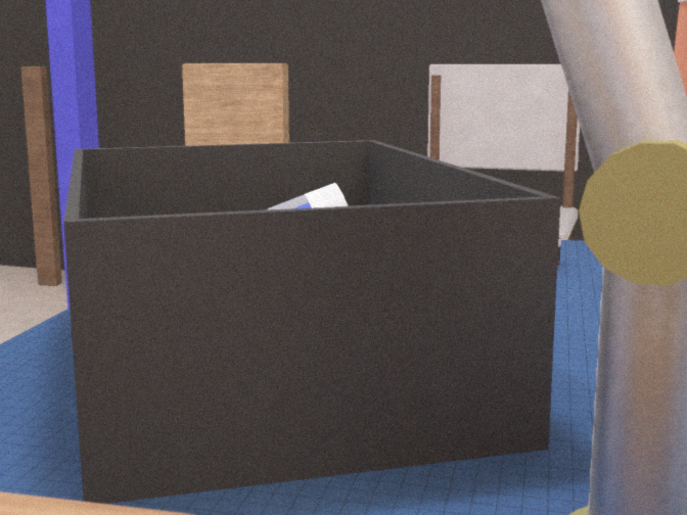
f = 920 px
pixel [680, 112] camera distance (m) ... 0.38
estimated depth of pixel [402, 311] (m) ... 0.57
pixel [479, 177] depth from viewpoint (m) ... 0.68
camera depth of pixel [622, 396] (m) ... 0.40
